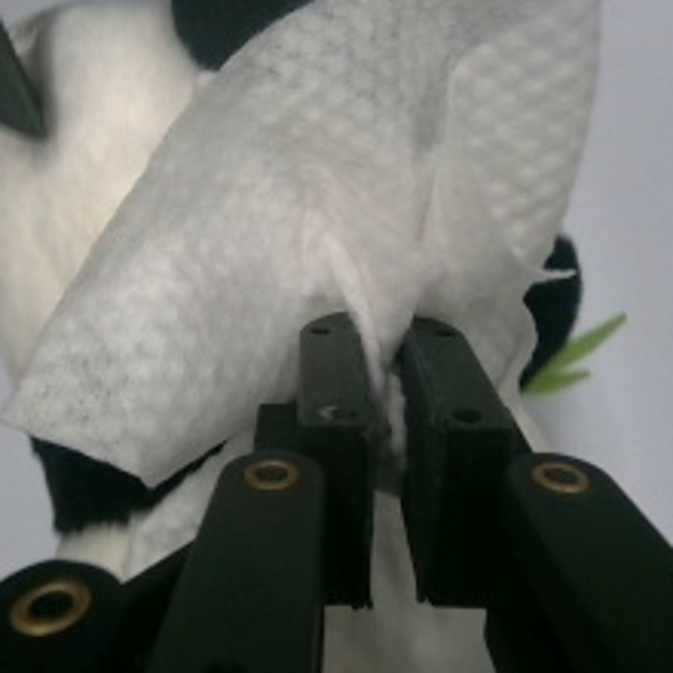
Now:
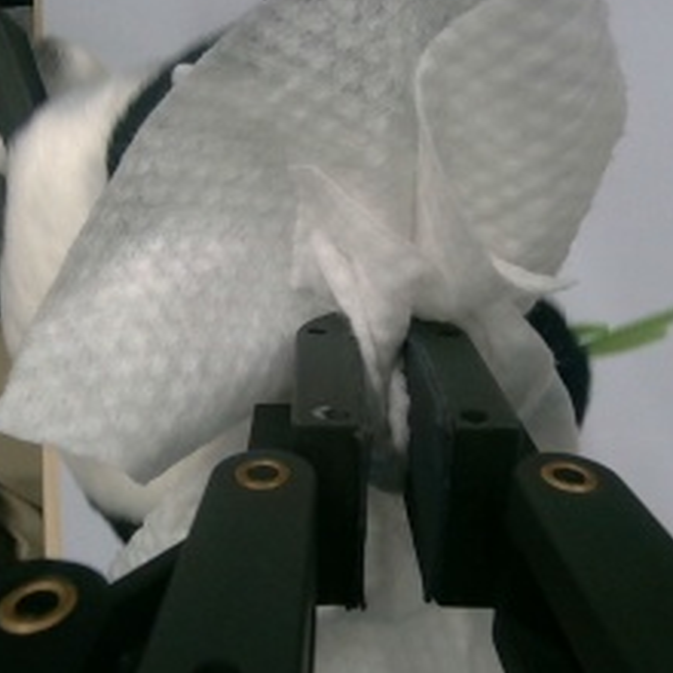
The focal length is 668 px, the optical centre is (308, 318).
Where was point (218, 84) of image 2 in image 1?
moved
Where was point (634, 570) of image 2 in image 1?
on the gripper
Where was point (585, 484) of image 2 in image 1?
on the gripper
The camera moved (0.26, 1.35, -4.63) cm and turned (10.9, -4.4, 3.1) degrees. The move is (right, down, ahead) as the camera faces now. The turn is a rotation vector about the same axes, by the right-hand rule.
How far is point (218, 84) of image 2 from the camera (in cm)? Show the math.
Same point in image 1: it moved, so can't triangulate
Depth ≈ 9.6 cm
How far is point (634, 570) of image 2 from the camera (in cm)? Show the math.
Same point in image 1: it moves with the camera, so can't triangulate
Depth ≈ 5.4 cm
